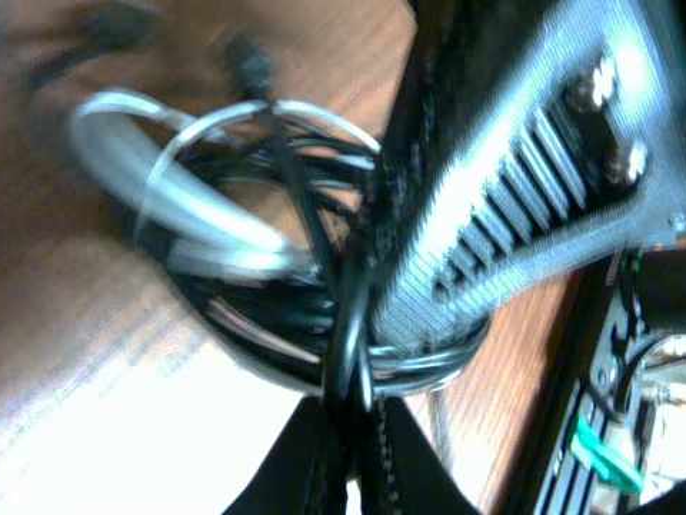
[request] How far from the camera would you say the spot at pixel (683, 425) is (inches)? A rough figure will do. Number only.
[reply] 95
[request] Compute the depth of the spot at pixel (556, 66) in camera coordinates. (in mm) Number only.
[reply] 72
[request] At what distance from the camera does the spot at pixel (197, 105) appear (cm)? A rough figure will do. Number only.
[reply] 19
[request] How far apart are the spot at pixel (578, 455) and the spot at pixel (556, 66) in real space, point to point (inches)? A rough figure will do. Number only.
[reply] 12
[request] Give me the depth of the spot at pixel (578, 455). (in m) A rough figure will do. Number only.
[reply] 0.29
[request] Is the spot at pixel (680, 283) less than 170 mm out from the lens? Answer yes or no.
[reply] No
